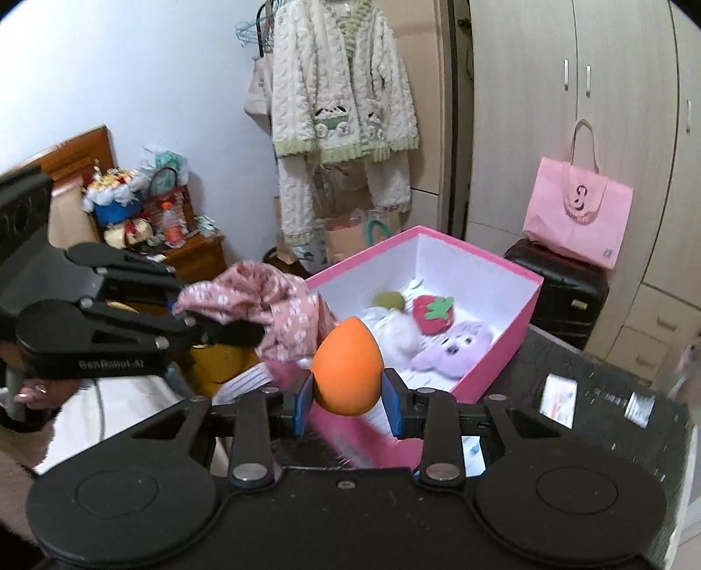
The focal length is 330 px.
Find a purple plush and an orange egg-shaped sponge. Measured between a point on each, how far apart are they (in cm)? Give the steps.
Purple plush: pixel (456, 355), depth ≈ 35.8 cm
Orange egg-shaped sponge: pixel (346, 367), depth ≈ 13.8 cm
Difference across the image ≈ 13.0 cm
Depth difference = 35.8 - 13.8 = 22.0 cm
Straight-line distance = sqrt(difference across the image^2 + depth difference^2) = sqrt(13.0^2 + 22.0^2) = 25.6 cm
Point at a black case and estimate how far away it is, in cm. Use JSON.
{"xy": [575, 287], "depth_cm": 76.6}
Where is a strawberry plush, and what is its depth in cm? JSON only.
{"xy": [434, 313], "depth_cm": 42.3}
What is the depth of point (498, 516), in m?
0.041
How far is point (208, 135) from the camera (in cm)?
126.4
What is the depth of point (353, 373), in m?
0.138
